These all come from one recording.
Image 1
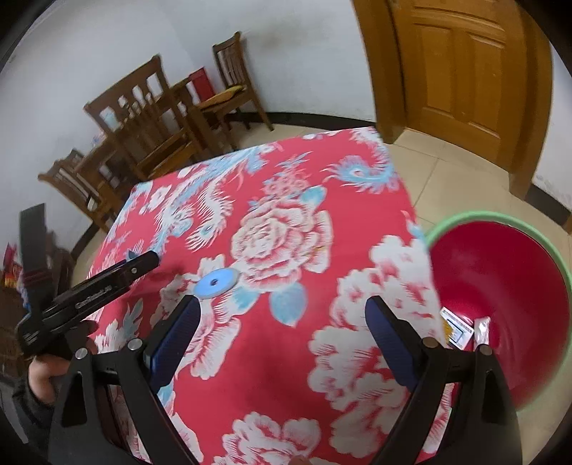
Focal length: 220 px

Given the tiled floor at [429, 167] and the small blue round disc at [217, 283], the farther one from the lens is the tiled floor.
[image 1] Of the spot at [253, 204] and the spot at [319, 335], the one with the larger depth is the spot at [253, 204].
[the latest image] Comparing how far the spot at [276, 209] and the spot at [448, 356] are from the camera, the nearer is the spot at [448, 356].
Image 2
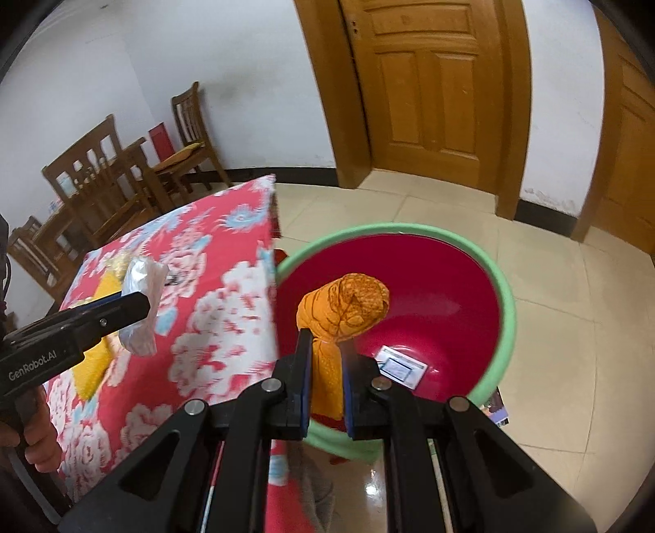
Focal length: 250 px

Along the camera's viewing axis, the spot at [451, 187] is 1228 mm out.
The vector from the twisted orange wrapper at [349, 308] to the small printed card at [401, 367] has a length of 344 mm.
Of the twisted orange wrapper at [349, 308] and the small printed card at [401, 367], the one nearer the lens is the twisted orange wrapper.
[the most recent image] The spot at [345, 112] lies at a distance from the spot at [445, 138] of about 555 mm.
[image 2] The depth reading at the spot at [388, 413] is 65 mm.
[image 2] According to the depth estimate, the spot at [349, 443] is 149 mm from the camera.
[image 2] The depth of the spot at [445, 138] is 1103 mm.
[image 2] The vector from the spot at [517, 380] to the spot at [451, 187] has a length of 1059 mm.
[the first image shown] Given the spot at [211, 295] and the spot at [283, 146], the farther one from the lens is the spot at [283, 146].
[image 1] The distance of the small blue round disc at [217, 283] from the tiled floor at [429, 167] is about 1197 mm.
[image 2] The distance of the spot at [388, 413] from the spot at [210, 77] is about 1938 mm.
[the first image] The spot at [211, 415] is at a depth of 131 mm.
